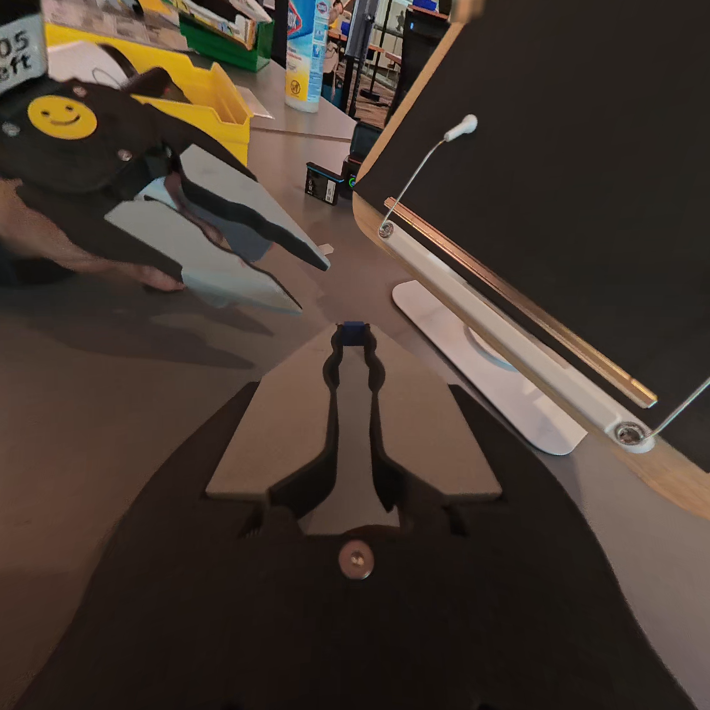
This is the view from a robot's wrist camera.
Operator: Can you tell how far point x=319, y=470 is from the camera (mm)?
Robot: 69 mm.
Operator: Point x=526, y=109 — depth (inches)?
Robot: About 7.5 in.
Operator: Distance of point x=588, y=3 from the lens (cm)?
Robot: 17.7 cm, roughly.
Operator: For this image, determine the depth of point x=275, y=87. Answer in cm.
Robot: 82.5 cm or so.
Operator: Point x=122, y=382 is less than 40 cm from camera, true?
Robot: yes
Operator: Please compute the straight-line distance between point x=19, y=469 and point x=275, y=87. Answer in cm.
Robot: Estimated: 104.6 cm.
